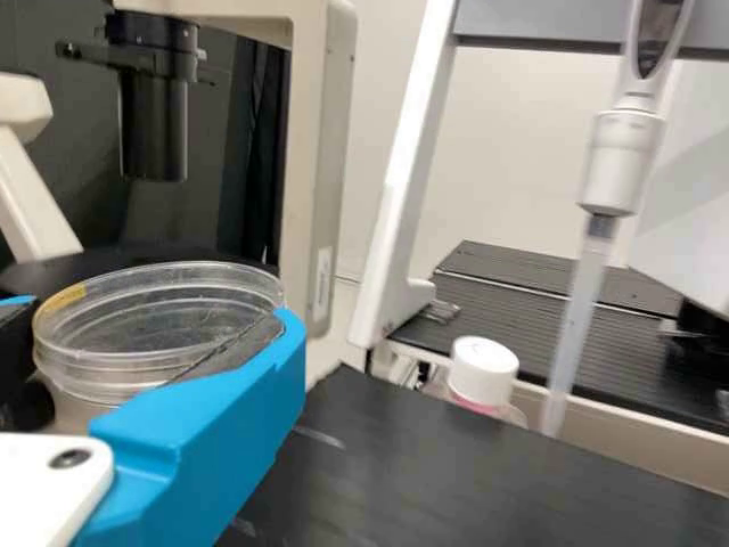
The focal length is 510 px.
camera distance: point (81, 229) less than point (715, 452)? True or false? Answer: False
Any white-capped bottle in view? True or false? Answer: True
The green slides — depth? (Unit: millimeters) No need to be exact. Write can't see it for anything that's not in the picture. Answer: can't see it
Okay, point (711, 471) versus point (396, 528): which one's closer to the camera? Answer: Point (396, 528)
